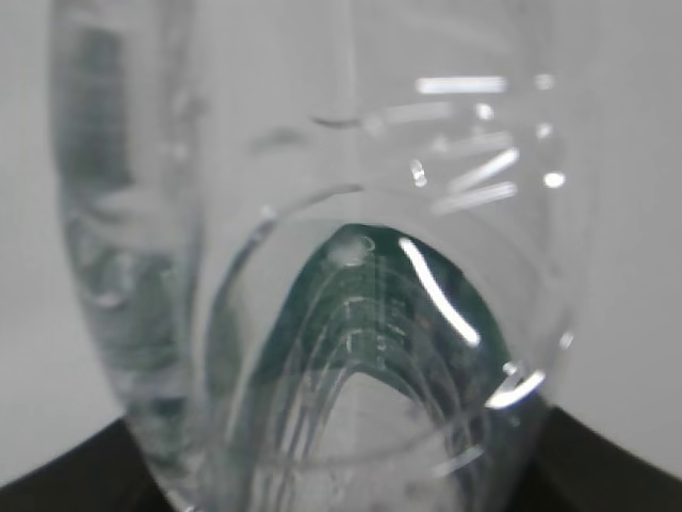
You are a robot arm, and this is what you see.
The spot at (123, 493) appears at a camera distance of 6.1 cm.
Depth comparison of the spot at (584, 433) and the spot at (13, 255): the farther is the spot at (13, 255).
Between the spot at (17, 403) and the spot at (72, 493), the one that comes first in depth is the spot at (72, 493).
Out of the spot at (9, 278) and the spot at (150, 483), the one further from the camera is the spot at (9, 278).
